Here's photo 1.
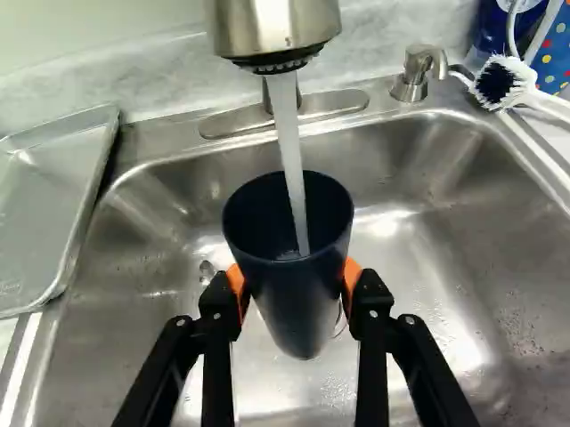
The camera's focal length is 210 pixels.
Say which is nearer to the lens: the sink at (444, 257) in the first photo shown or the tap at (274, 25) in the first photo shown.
The tap
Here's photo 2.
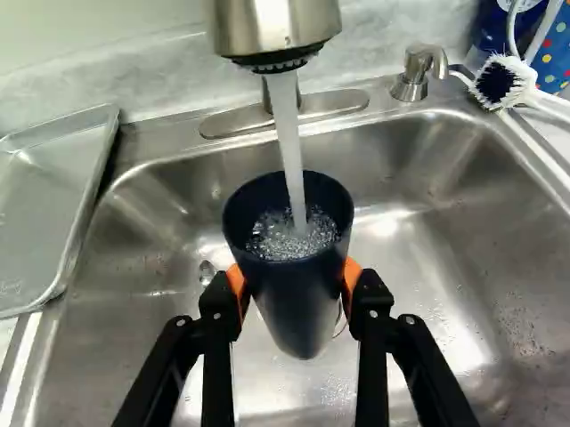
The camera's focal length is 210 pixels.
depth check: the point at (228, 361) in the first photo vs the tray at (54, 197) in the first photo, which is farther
The tray at (54, 197) in the first photo
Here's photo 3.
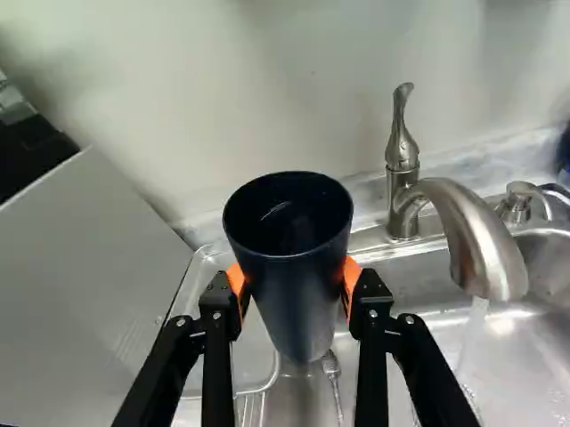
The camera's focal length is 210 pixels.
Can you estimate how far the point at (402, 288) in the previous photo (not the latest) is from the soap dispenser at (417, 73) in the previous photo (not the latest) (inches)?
13.4 inches
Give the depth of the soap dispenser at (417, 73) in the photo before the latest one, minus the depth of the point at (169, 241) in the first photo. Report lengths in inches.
-3.3 inches
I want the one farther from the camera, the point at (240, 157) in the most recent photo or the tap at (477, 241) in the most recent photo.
The point at (240, 157) in the most recent photo
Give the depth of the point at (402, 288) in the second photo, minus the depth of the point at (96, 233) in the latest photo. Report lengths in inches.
2.3 inches
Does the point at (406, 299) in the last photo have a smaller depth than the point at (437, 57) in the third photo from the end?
No
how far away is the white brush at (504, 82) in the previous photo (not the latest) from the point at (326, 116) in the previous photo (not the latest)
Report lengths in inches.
8.9 inches
